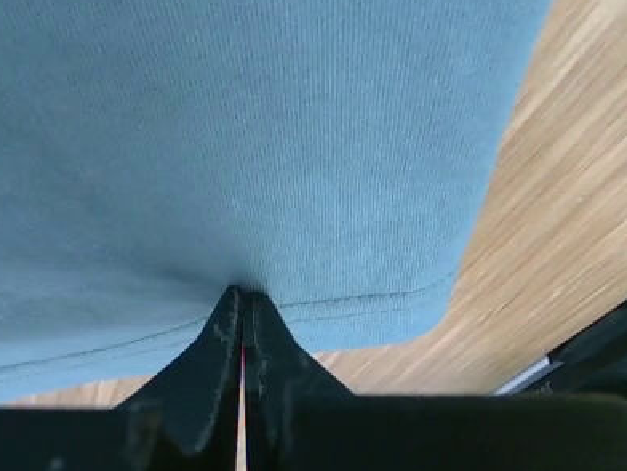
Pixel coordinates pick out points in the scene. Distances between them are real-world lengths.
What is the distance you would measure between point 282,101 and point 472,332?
13.7 centimetres

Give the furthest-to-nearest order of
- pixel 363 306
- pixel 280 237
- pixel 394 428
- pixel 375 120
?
1. pixel 363 306
2. pixel 280 237
3. pixel 375 120
4. pixel 394 428

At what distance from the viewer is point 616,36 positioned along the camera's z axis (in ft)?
0.363

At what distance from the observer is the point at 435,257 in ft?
0.508

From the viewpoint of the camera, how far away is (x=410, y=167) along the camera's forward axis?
124mm

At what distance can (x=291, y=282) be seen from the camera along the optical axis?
0.486 ft

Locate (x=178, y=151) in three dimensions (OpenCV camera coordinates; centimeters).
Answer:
(-2.3, -1.4, 10.4)

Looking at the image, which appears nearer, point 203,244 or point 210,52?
point 210,52

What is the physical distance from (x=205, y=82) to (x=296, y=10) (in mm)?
17

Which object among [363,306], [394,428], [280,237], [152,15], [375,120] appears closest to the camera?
[394,428]

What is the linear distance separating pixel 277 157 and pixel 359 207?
0.084 feet

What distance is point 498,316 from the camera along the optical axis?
206 millimetres

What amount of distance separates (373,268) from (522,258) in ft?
0.159

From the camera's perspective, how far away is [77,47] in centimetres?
8.3

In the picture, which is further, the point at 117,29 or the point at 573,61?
the point at 573,61

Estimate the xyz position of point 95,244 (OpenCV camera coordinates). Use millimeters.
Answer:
(-42, 2, 119)

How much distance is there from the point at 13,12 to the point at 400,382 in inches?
7.79

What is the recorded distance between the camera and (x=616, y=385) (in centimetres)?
26.1

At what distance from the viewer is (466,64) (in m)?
0.104

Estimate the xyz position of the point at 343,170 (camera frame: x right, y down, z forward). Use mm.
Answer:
(5, -12, 119)

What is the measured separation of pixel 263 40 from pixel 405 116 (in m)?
0.032

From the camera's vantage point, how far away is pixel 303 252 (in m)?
0.138

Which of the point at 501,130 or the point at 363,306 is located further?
the point at 363,306
